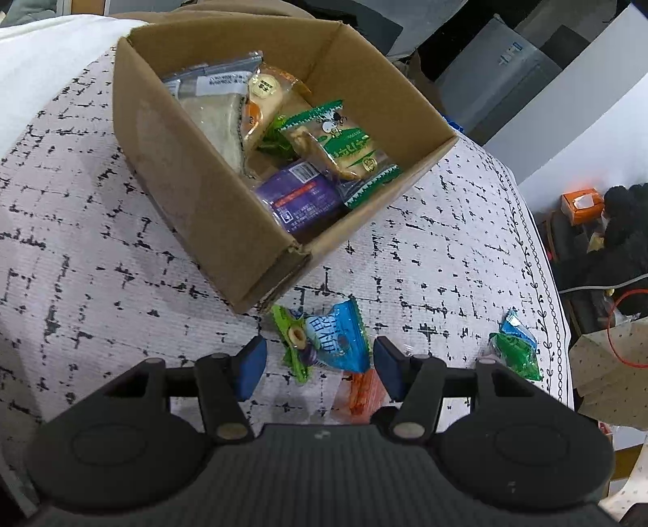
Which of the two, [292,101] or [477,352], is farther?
[292,101]

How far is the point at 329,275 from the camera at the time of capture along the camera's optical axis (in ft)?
0.68

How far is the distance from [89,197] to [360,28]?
1724 mm

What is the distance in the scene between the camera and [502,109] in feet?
3.14

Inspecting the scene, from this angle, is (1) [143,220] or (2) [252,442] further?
(1) [143,220]

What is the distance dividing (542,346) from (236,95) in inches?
15.03

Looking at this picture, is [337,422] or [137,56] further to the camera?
[337,422]

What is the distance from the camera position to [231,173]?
91mm

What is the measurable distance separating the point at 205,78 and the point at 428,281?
21.7 centimetres

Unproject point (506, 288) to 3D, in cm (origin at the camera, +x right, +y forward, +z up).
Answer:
(20.9, 29.2, -2.0)

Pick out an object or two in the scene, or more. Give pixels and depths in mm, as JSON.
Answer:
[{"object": "green packet", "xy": [294, 343], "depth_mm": 161}, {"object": "blue packet", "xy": [338, 339], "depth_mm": 165}, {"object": "orange snack", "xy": [363, 391], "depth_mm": 164}, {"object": "cardboard box", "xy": [203, 191], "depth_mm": 108}]

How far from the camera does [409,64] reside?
144.6cm

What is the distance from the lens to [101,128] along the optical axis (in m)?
0.17

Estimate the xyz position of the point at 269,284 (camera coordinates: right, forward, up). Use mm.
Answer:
(-20, 117, -5)

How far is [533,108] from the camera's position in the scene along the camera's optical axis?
636 mm

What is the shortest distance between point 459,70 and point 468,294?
4.624 ft

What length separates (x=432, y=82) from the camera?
1303mm

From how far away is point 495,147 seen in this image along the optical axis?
0.79 m
